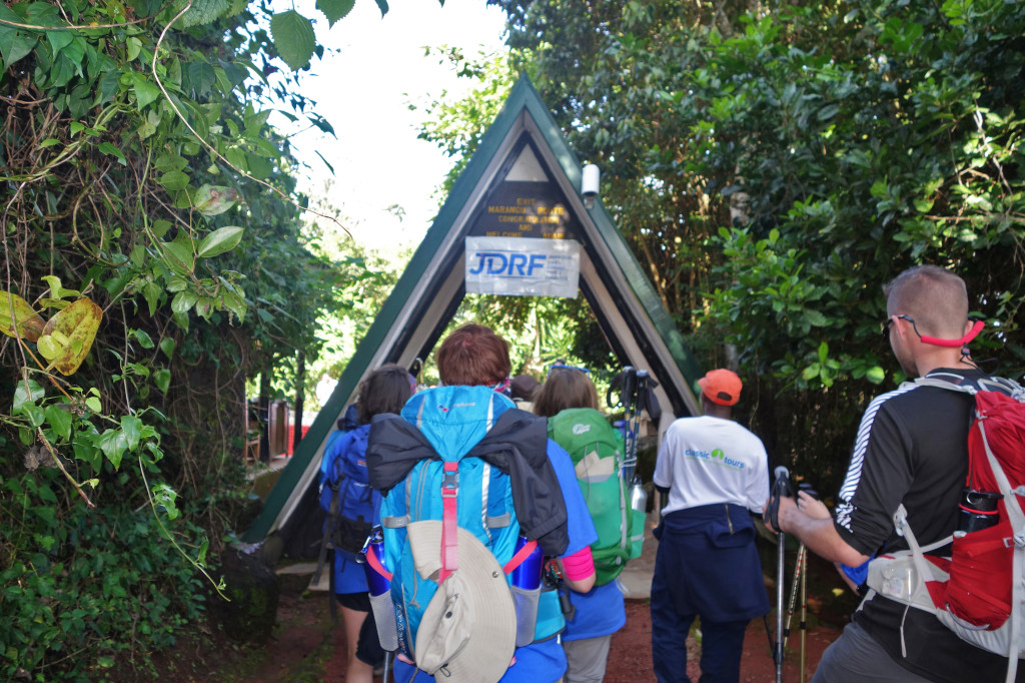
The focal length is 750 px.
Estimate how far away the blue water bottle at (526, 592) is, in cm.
252.5
